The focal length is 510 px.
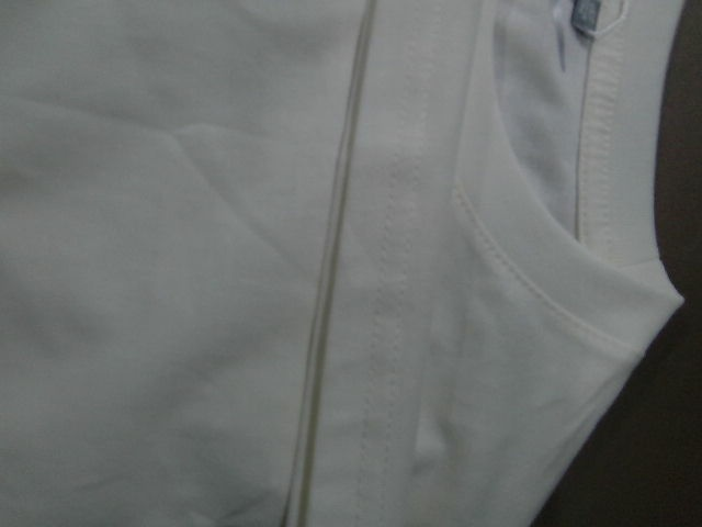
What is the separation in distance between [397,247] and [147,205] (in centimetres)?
7.5

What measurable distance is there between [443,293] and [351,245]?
0.032 m

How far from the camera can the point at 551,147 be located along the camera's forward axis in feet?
0.535

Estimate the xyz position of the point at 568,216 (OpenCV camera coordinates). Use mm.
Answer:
(70, -14, 163)

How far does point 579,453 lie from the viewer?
159mm

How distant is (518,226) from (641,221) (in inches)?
1.69

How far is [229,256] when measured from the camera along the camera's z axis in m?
0.150

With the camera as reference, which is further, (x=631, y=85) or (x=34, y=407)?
(x=631, y=85)

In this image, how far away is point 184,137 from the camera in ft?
0.493

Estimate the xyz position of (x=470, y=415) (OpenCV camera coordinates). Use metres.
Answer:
(0.036, 0.047, 0.154)

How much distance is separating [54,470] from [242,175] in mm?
97

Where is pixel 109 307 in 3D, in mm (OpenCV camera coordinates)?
(-69, 13, 144)

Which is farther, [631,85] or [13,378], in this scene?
[631,85]

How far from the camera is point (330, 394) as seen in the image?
14.9cm

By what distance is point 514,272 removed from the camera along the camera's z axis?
159mm

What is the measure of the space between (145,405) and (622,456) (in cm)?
14.6

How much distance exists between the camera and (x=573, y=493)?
0.519ft

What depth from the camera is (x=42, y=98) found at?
146mm

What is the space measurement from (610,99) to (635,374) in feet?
0.296

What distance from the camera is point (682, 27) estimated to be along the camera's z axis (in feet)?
0.563
